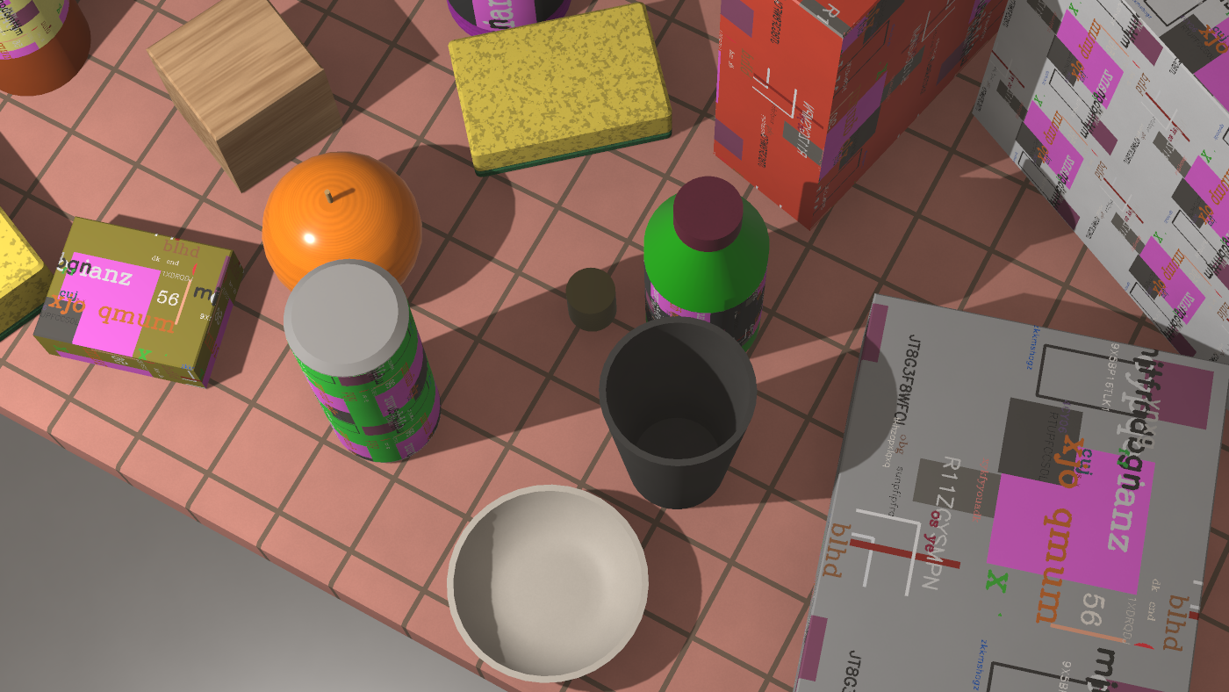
What's the range from the camera to the block at (247, 87) in centimeters? Round it.
It's roughly 95 centimetres from the lens.
Tell me the distance from the camera to the cap at (591, 299). Measure in centimeters. Round it.
94 centimetres, roughly.
Work out how far the sponge at (561, 89) is from pixel (859, 256). Measure in centimeters. Round it.
I get 17 centimetres.
180 centimetres: is the bottle at (707, 258) farther than that from the camera?
no
